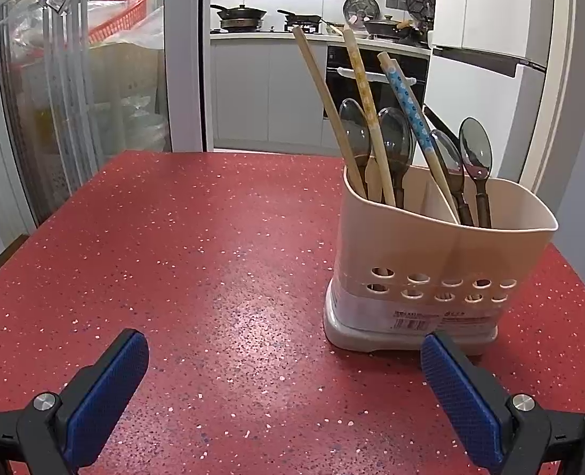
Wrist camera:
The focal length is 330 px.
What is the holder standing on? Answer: It is standing on a red speckled surface.
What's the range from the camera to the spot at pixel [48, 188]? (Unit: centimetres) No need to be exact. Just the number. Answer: 81
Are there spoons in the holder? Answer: Yes, there are several spoons in the holder.
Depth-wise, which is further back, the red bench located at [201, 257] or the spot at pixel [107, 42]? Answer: spot at pixel [107, 42]
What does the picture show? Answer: A pale pink holder with spoons and sticks stands on a red speckled surface between two gripper fingers, with kitchen cabinets and pans in the background.
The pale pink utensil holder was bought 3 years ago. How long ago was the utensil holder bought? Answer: 3 years ago
